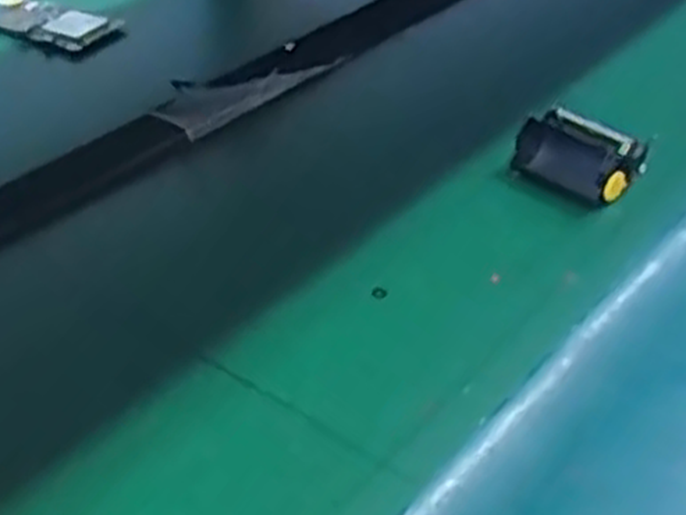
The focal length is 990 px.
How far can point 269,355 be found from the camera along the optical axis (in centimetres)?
50.2

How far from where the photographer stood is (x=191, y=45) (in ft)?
3.670

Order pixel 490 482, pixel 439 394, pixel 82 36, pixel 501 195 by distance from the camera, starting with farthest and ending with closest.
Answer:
pixel 82 36 > pixel 501 195 > pixel 439 394 > pixel 490 482

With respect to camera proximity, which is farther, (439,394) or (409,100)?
(409,100)

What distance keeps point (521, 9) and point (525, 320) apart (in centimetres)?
56.0

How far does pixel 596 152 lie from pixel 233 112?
9.90 inches

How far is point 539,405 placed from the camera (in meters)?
0.463

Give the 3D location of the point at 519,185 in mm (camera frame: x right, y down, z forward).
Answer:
(114, -46, 642)

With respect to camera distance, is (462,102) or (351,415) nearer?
(351,415)

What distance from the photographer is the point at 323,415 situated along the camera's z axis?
0.465 meters

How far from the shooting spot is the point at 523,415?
1.502ft

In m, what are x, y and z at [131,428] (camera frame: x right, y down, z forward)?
(-0.101, 0.081, 0.466)

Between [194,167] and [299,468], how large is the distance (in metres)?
0.293

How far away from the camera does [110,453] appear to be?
0.450 meters

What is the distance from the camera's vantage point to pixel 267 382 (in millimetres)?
486

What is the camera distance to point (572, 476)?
0.435m

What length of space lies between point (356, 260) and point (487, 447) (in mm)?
171

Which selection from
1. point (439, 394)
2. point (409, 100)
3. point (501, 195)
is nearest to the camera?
point (439, 394)

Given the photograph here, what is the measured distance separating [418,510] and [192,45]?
0.812 m

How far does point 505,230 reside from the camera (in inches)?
23.80

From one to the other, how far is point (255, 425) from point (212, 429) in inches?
0.80

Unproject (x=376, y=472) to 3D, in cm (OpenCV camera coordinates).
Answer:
(1.5, 9.6, 44.0)

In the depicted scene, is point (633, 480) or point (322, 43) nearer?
point (633, 480)
